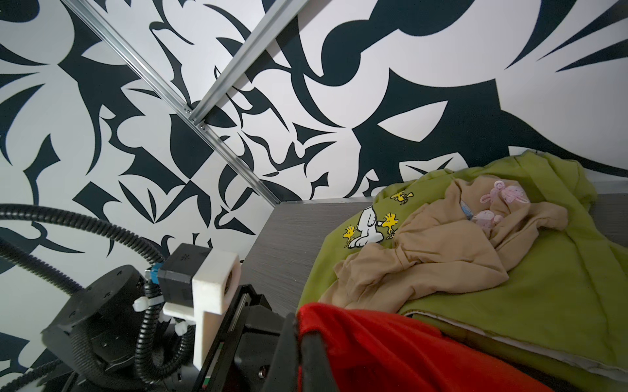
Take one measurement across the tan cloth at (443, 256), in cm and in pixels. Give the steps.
True size ~ 14.4 cm
Edges: (412, 212), (469, 292)
Size in the image = sqrt((469 - 412)**2 + (292 - 212)**2) = 98 px
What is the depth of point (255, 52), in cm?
39.4
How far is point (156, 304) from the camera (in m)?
0.169
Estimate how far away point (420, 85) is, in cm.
33.7
